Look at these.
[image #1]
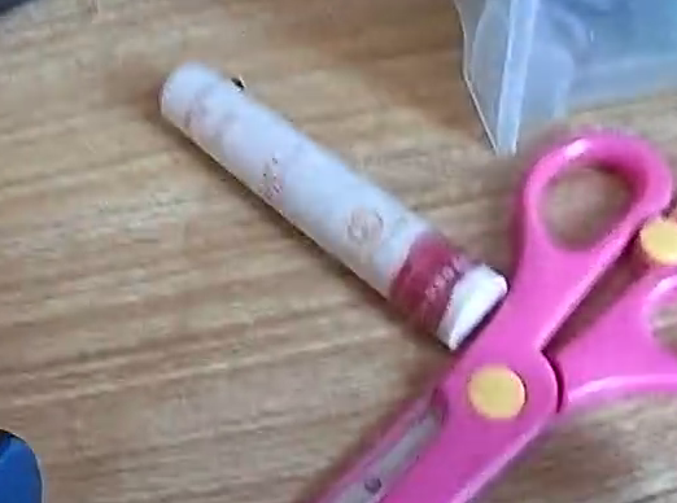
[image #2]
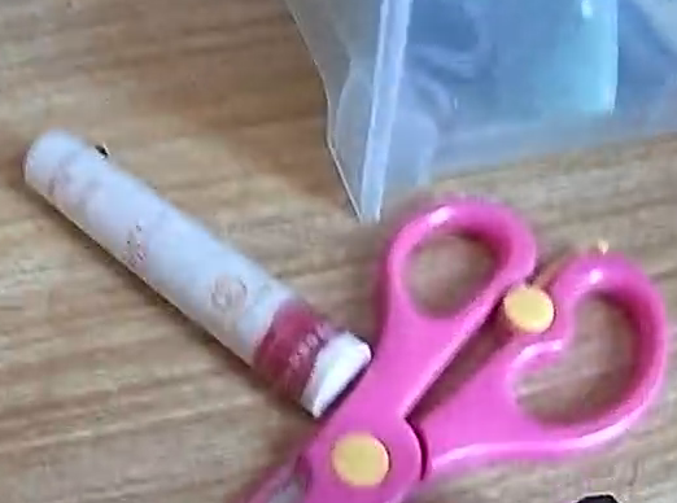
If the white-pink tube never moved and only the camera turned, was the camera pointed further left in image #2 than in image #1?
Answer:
no
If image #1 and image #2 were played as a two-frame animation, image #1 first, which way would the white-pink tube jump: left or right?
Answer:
left
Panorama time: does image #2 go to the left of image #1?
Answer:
no
